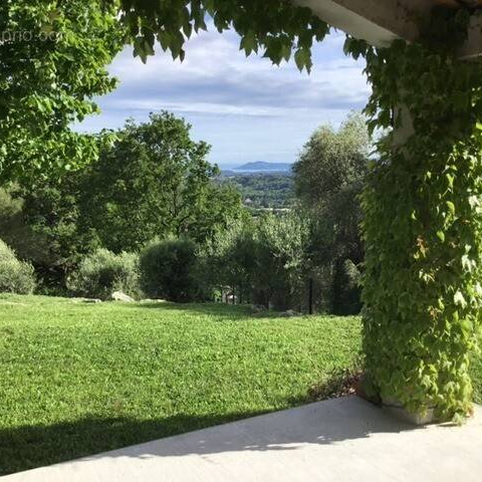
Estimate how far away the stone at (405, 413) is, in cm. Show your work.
Endpoints: (383, 407), (435, 416)
True span: about 36.5 cm
Span in pixels = sqrt((435 - 383)^2 + (416 - 407)^2) = 53 px
Focal length: about 530 px
Distance = focal length * true span / span in pixels = 530 * 36.5 / 53 = 365.0 cm
